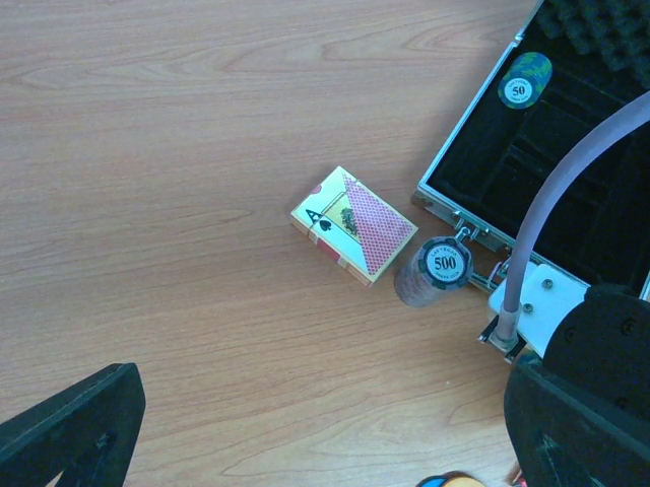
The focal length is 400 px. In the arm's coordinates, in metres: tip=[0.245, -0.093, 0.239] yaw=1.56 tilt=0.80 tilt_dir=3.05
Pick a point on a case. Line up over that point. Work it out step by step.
Case: pixel (483, 178)
Spot straight below the gripper: (300, 394)
Gap right in the image ≈ 0.165 m
Gap up in the image ≈ 0.187 m
Image right, in the arm's axes = (cos(yaw), sin(yaw)) = (cos(1.56), sin(1.56)) = (0.011, 1.000)
Image up, in the arm's axes = (-sin(yaw), cos(yaw)) = (-1.000, 0.011)
Move = gap right × image right + gap up × image up = 0.165 × (0.011, 1.000) + 0.187 × (-1.000, 0.011) = (-0.185, 0.167) m
Target = tip + move = (0.245, -0.093) + (-0.185, 0.167) = (0.060, 0.074) m
Length of the move = √((-0.185)² + 0.167²) = 0.249 m
Lined up already (within 0.02 m)? 0.249 ≥ 0.02, so no
